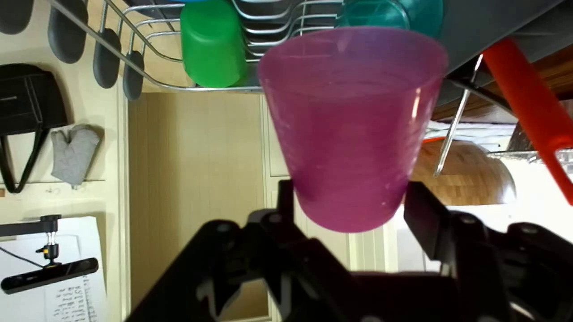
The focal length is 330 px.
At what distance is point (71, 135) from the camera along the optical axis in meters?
1.878

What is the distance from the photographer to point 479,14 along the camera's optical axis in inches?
9.68

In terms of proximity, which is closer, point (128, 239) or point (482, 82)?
point (482, 82)

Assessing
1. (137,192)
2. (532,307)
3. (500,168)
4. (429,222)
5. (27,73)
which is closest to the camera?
(532,307)

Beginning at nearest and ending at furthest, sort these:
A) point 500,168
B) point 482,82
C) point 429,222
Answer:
point 429,222, point 482,82, point 500,168

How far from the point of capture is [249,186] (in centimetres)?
293.4

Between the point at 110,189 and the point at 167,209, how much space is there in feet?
2.832

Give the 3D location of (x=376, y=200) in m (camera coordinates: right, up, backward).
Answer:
(0.038, -0.016, -0.142)

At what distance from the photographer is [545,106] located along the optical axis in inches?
7.29

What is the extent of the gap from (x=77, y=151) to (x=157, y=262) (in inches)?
48.95

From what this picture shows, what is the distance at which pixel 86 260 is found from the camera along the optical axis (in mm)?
771

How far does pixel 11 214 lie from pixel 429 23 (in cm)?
230.0

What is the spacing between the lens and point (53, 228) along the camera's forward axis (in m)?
0.756

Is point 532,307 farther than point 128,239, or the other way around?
point 128,239

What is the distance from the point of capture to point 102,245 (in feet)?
6.202

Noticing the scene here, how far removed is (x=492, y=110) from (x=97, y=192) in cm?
203.2

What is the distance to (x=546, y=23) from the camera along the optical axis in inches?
9.11

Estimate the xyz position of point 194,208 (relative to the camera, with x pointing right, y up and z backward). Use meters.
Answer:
(-0.810, -0.395, -2.812)

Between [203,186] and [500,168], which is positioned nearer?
[500,168]

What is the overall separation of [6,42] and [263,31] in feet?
7.335

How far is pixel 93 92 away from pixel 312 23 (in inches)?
77.73

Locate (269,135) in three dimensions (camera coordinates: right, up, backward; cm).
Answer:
(-12.7, 17.6, -215.0)

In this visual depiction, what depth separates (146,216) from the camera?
2.707 meters
